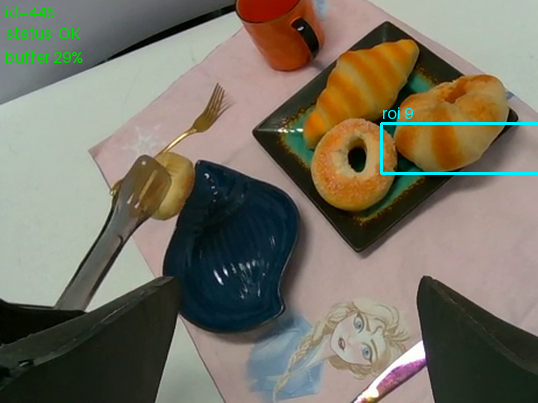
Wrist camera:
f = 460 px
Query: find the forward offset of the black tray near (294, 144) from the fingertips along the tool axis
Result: 32.6 cm
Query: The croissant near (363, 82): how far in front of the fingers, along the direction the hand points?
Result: 33.5 cm
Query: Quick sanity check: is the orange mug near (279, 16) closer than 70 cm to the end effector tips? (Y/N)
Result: Y
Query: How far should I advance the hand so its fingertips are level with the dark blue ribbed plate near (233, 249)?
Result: 21.0 cm
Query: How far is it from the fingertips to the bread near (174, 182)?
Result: 30.9 cm
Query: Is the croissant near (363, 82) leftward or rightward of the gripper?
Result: right
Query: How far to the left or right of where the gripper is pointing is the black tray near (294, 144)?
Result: left by 2.1 cm
